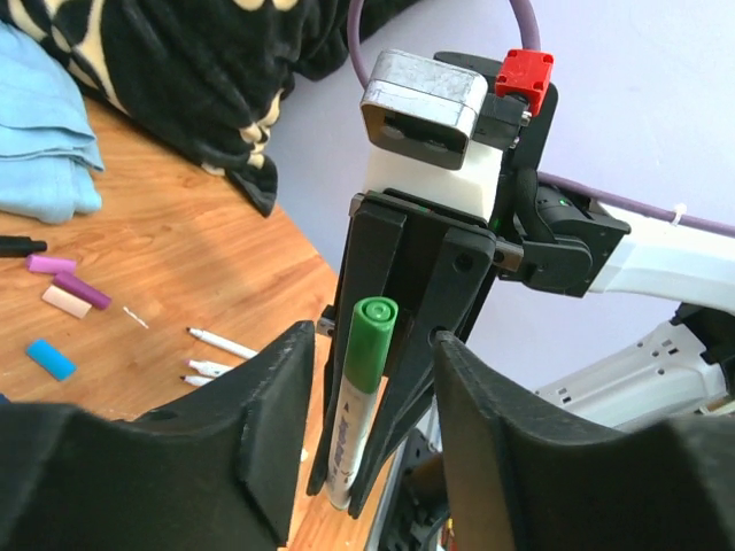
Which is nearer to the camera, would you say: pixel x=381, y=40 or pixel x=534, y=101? Pixel x=534, y=101.
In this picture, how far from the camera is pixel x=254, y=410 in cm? 7.8 centimeters.
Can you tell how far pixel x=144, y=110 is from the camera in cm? 50.5 centimeters.
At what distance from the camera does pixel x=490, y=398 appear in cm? 8.6 centimeters.
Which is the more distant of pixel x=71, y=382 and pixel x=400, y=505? Pixel x=400, y=505.
